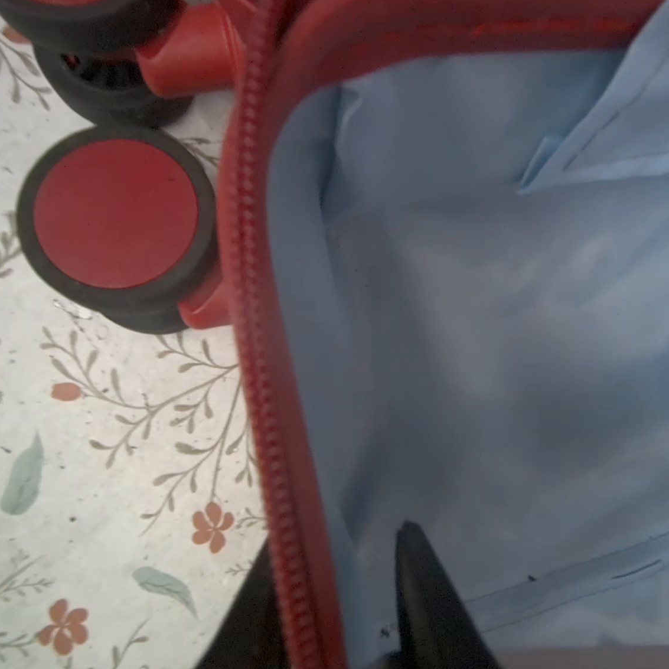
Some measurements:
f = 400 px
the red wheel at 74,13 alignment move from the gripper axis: left 8 cm, then up 11 cm
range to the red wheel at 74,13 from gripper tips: 16 cm
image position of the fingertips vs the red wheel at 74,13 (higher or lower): lower
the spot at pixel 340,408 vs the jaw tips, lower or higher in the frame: higher
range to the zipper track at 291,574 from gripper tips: 4 cm
